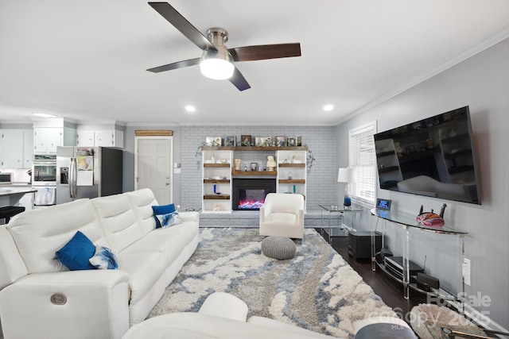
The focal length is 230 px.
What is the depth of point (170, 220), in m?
3.46
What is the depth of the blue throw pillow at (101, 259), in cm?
191.0
